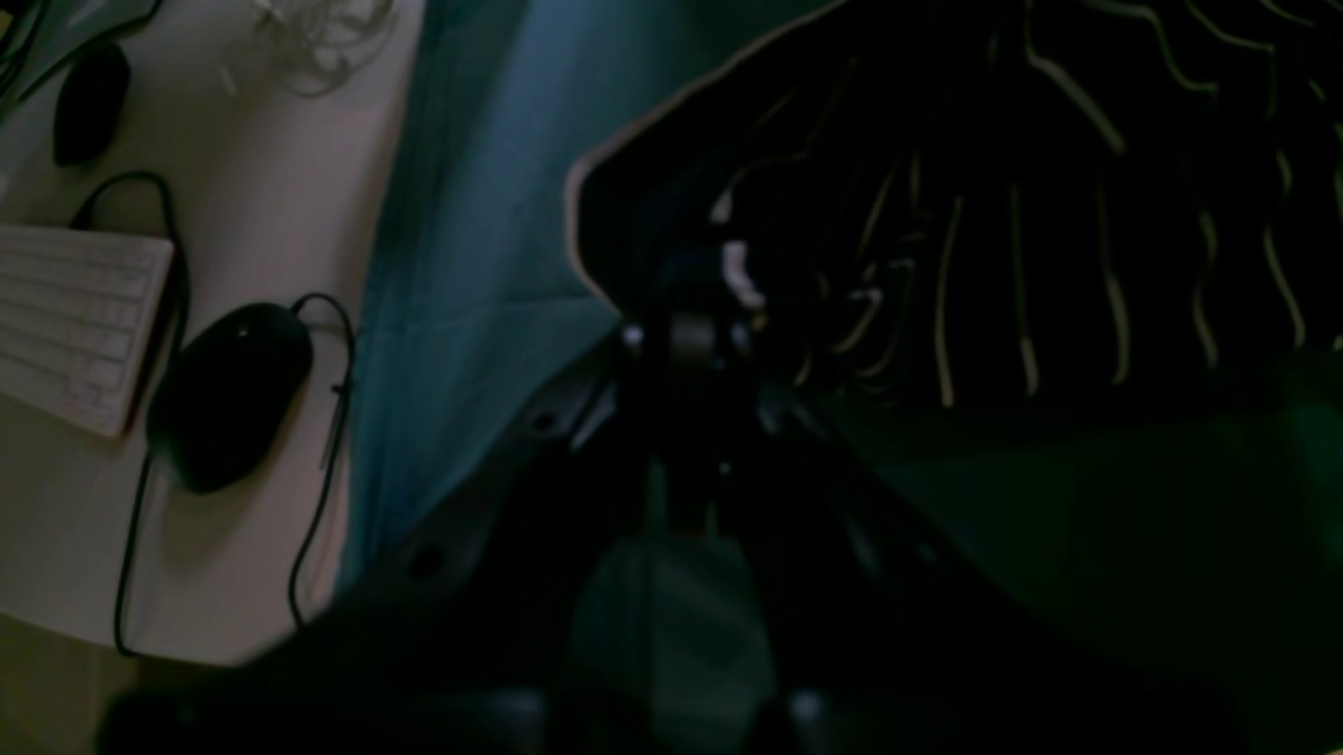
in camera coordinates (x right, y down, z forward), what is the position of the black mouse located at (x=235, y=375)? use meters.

[-0.235, -0.004, 0.298]

